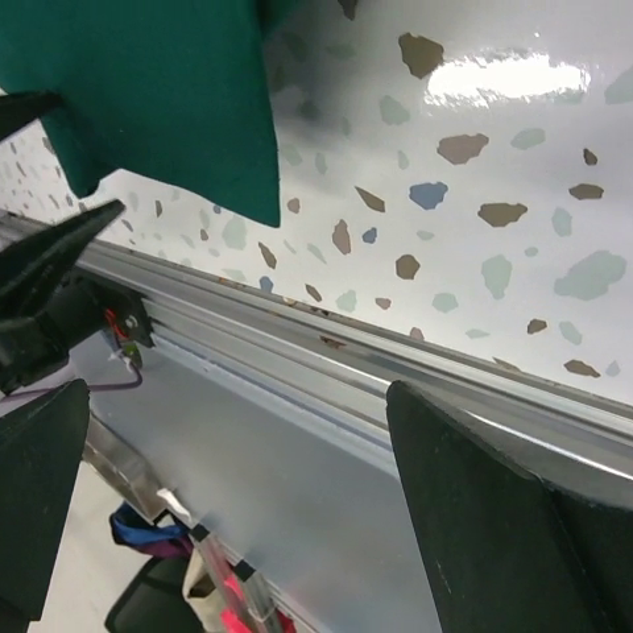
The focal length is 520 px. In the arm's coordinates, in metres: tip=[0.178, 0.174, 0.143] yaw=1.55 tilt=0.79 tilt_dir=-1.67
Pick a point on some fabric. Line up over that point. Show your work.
Fabric: pixel (160, 82)
Going straight down, the gripper lands at: (469, 200)
Error right in the image ≈ -0.109 m
Error up in the image ≈ 0.037 m
Image right, in the arm's axes = (cos(yaw), sin(yaw)) = (cos(1.55), sin(1.55)) = (0.021, 1.000)
Image up, in the arm's axes = (-sin(yaw), cos(yaw)) = (-1.000, 0.021)
Move = error right × image right + error up × image up = -0.109 × (0.021, 1.000) + 0.037 × (-1.000, 0.021) = (-0.039, -0.108) m
Goal = tip + move = (0.178, 0.174) + (-0.039, -0.108) = (0.139, 0.066) m
Distance to move = √((-0.039)² + (-0.108)²) = 0.115 m
Already lined up (within 0.02 m)? 0.115 ≥ 0.02, so no
